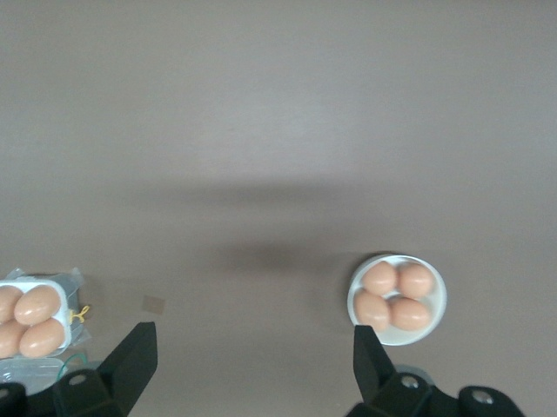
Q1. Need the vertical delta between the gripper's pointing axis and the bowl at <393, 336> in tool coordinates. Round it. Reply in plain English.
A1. Offset is 13 centimeters down.

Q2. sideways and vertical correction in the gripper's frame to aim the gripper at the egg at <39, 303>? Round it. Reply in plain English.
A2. Aligning the claw with the egg at <39, 303> in the tool frame takes 28 centimeters left and 8 centimeters down.

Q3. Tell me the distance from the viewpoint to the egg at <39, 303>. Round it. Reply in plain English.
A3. The camera is 40 centimeters from the egg at <39, 303>.

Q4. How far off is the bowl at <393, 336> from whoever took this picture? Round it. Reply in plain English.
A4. Around 43 centimeters.

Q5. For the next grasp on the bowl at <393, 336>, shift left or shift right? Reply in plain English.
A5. I'm going with right.

